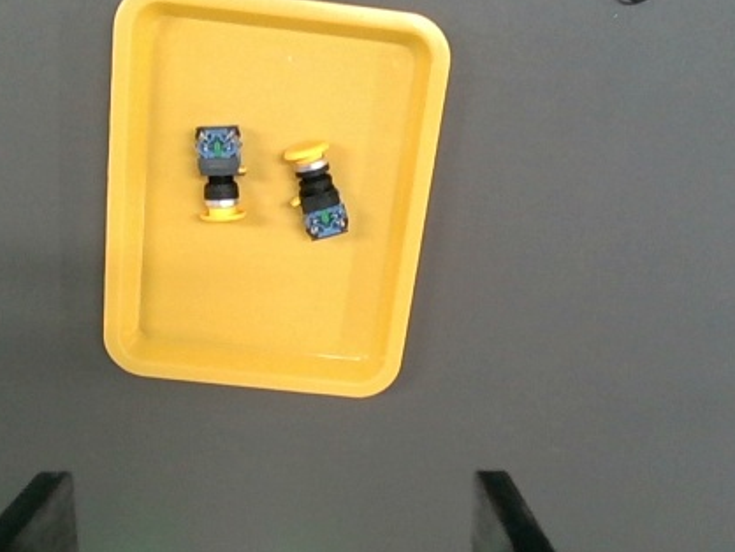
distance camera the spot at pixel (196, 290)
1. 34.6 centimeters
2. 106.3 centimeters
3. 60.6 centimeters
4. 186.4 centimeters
3.
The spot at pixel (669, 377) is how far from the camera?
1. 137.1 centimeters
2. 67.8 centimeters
2.
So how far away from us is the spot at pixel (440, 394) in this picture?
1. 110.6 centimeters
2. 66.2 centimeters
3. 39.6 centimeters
2.
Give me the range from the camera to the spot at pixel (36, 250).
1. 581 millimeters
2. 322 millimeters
1.
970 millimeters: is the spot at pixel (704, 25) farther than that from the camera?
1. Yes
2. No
2.
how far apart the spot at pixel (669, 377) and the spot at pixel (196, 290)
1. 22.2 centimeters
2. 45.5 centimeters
2.
